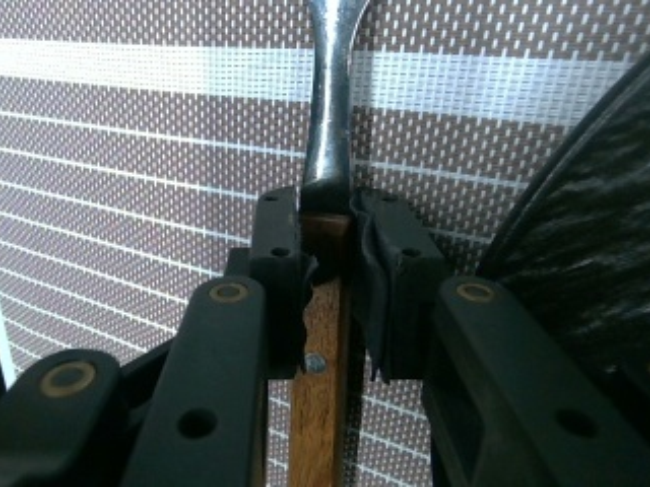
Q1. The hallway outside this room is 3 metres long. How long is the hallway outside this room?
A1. The hallway is 3 metres long.

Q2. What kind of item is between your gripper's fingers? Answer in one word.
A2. Utensil

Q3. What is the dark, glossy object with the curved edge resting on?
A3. It is resting on the woven striped mat.

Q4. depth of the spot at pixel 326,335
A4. 0.103 m

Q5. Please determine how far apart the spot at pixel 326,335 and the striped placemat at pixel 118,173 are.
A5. 0.083 m

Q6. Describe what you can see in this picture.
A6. A black gripper holds a utensil with a wooden handle and a shiny metal neck over a brown and white striped woven surface, with a dark, glossy, curved-edged object at the right.

